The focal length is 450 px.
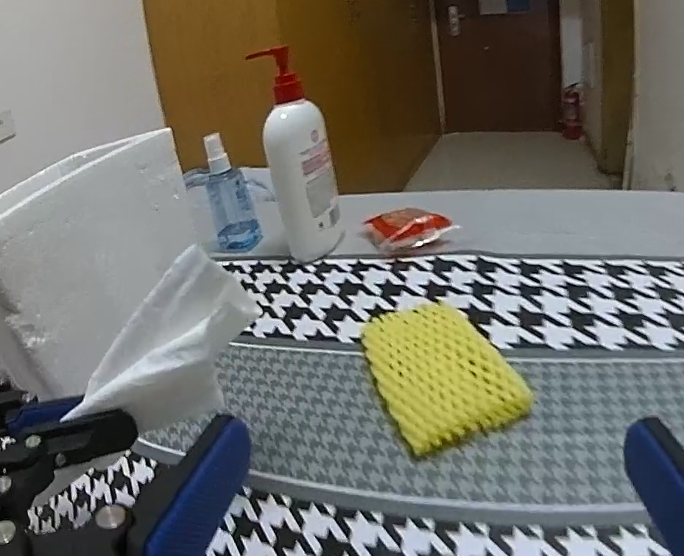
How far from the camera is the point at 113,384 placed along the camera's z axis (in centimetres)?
16.3

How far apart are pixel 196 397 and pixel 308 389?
4.52 inches

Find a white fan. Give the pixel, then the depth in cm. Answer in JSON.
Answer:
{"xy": [171, 333], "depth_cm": 16.7}

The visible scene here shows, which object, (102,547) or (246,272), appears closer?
(102,547)

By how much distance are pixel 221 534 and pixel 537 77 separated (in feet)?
12.628

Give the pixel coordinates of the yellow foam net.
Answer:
(447, 378)

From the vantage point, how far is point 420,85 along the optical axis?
3032 mm

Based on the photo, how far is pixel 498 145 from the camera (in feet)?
10.517

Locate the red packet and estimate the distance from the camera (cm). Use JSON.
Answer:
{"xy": [410, 227], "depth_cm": 39.2}

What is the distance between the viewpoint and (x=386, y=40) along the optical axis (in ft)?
7.459

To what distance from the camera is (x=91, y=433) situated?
15.7cm

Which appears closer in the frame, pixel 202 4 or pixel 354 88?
pixel 202 4

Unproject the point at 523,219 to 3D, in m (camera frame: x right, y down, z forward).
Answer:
(0.178, -0.060, 0.417)

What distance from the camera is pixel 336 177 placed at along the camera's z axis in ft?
5.960

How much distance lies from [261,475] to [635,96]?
6.760 ft

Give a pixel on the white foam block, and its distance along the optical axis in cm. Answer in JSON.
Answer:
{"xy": [68, 260], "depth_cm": 24.7}

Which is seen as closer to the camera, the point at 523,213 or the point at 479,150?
the point at 523,213

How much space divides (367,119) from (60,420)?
212.6 centimetres

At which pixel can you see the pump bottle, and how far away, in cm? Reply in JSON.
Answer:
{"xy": [303, 179], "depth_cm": 39.1}

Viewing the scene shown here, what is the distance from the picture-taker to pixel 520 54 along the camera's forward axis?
3.146 metres

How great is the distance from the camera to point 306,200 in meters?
0.399

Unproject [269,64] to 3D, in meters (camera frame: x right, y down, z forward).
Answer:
(-0.268, -0.703, 1.379)
